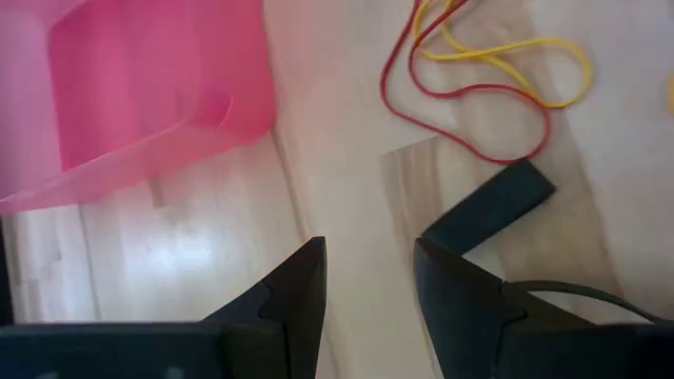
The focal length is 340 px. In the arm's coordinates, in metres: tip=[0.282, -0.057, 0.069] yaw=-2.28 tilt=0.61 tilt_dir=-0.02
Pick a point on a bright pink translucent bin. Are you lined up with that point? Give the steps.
Bright pink translucent bin: pixel (137, 85)
Spot straight below the gripper: (415, 243)
Offset right in the picture ~ -0.209 m
Offset up in the picture ~ 0.117 m
Picture right, in the arm's axes = (cos(yaw), sin(yaw)) = (cos(-2.28), sin(-2.28)) = (-0.651, -0.759)
Picture up, in the arm's axes = (-sin(yaw), cos(yaw)) = (0.759, -0.651)
Move = offset right * picture right + offset up * picture up = -0.209 * (-0.651, -0.759) + 0.117 * (0.759, -0.651) = (0.225, 0.082) m
Goal = tip + move = (0.282, -0.057) + (0.225, 0.082) = (0.507, 0.025) m
Length of the move = sqrt(0.225**2 + 0.082**2) = 0.239 m
Lined up (within 0.02 m)? 0.239 >= 0.02, so no
